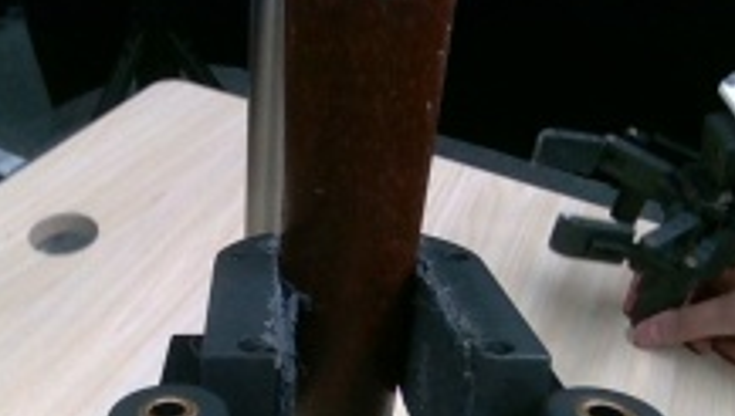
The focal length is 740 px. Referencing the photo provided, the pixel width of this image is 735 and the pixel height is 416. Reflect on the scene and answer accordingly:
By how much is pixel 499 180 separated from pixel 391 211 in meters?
0.549

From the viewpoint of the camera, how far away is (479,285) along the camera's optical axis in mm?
93

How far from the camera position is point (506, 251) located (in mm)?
551

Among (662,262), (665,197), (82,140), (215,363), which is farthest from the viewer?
(82,140)

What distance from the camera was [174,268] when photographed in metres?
0.497

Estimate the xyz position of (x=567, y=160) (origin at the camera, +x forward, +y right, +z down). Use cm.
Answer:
(49.6, 12.7, -3.0)

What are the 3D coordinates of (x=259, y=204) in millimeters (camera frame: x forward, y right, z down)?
(240, -36, -1)

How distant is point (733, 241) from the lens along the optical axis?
0.415m

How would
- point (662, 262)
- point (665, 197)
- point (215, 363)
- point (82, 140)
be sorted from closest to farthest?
point (215, 363) < point (662, 262) < point (665, 197) < point (82, 140)

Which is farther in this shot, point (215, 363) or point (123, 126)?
point (123, 126)

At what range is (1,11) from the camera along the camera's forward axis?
96.05 inches

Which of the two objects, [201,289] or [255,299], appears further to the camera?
[201,289]

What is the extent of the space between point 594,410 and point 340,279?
34mm

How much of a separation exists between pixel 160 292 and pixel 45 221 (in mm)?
123

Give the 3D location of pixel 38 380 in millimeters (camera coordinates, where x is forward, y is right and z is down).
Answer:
(402, -190, 100)

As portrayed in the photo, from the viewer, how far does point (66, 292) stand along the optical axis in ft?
1.522

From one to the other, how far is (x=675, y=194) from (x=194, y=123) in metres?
0.402

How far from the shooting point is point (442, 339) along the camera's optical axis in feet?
0.281

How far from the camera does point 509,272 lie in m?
0.532

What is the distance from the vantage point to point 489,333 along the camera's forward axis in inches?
3.19

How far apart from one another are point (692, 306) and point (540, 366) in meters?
0.439

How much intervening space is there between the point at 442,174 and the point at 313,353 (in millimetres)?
532
